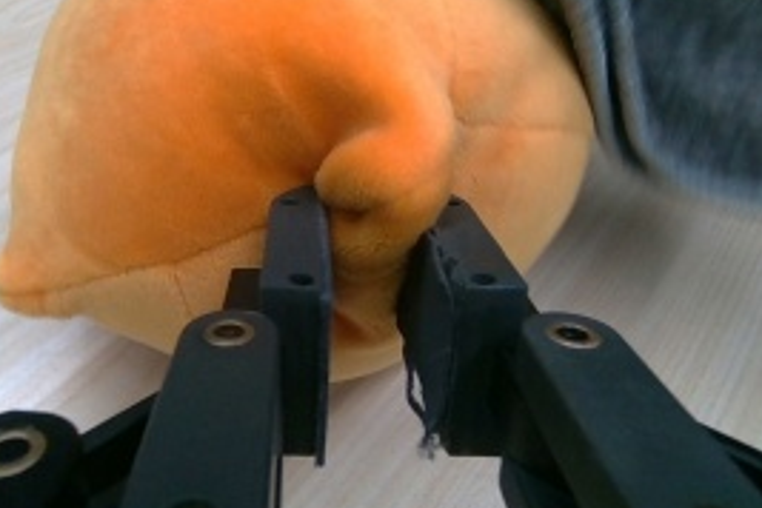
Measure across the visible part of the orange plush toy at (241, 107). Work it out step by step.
Real span ~ 10.5 cm
Edge pixels: (42, 56), (572, 194)
Span in pixels = sqrt((572 - 42)**2 + (194 - 56)**2) = 548 px
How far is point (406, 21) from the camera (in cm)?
9.4
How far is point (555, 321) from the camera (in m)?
0.072
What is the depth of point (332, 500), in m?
0.151
